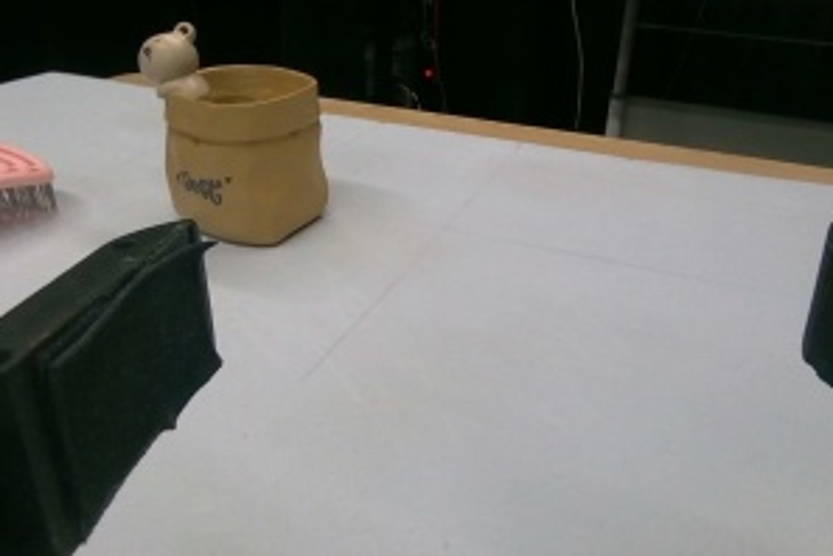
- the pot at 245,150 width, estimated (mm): 77
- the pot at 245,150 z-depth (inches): 11.5
